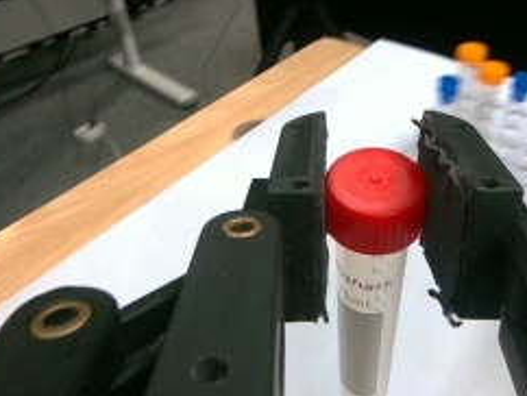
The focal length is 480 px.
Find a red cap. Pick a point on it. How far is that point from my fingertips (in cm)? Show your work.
Where the fingertips would meet: at (369, 169), depth ≈ 11.4 cm
Red cap: at (375, 179), depth ≈ 9.5 cm
Ahead = object depth - fingertip depth = 9.5 - 11.4 = -1.9 cm
Right of the fingertips ≈ 0.0 cm
Down from the fingertips ≈ 0.1 cm
Distance = √(ahead² + right² + down²) = √((-1.9)² + 0.0² + 0.1²) = 1.9 cm
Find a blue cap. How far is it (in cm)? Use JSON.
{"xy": [525, 77], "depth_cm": 36.0}
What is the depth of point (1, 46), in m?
1.498
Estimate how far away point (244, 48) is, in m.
2.027
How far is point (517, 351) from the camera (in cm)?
6.9
